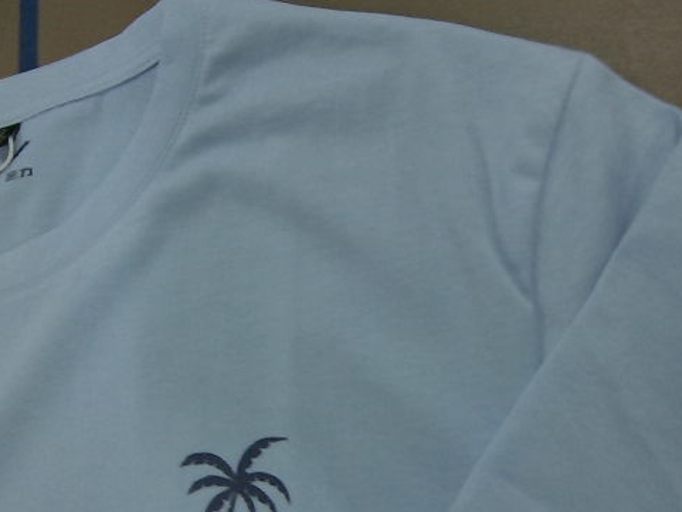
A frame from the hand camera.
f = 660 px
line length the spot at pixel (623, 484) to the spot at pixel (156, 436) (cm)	15.4
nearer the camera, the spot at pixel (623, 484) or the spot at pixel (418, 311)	spot at pixel (623, 484)
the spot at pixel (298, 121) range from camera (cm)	24.7
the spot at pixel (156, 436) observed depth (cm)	23.2
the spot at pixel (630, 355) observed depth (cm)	19.2
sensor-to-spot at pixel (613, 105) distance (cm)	21.6
